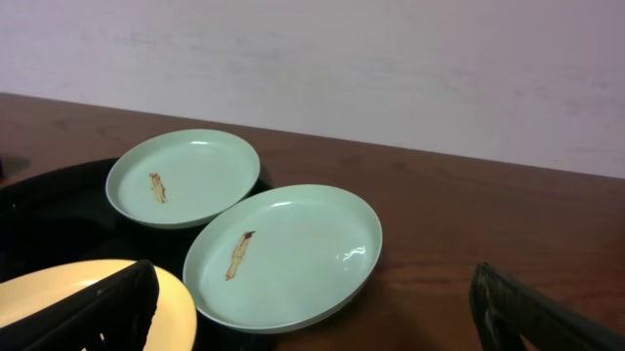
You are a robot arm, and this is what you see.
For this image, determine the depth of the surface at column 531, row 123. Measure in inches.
21.4 in

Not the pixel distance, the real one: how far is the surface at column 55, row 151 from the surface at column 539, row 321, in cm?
62.7 cm

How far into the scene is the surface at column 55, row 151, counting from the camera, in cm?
49.7 cm

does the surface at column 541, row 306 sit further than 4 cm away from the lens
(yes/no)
yes

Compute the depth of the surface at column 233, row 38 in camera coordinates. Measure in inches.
21.3 in

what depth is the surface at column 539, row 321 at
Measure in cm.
6.8 cm

